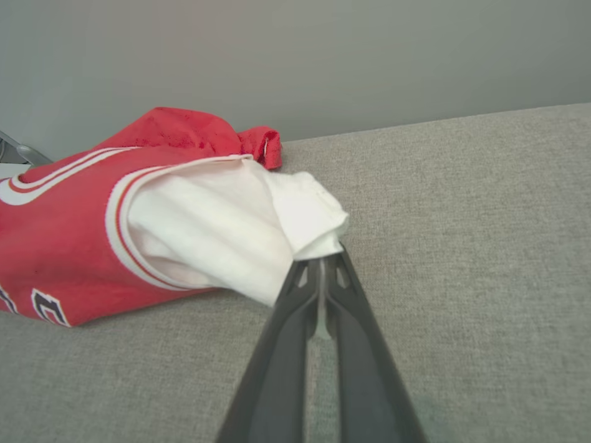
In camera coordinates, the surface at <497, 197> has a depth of 16.5 centimetres.
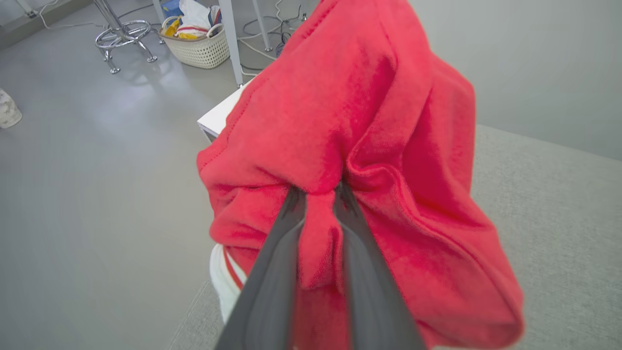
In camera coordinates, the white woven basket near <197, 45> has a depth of 100.6 centimetres.
